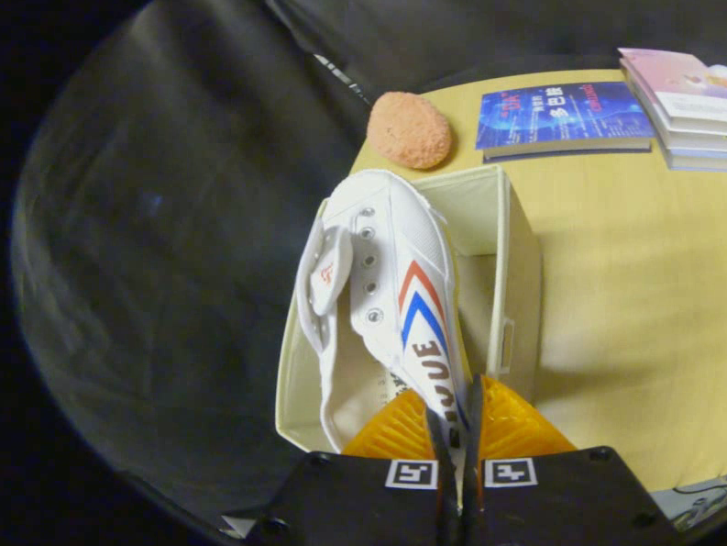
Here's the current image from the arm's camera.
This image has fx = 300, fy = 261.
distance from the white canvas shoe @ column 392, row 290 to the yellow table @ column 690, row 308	308 millimeters
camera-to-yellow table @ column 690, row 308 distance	164 millimeters
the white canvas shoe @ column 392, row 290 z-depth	139 millimeters
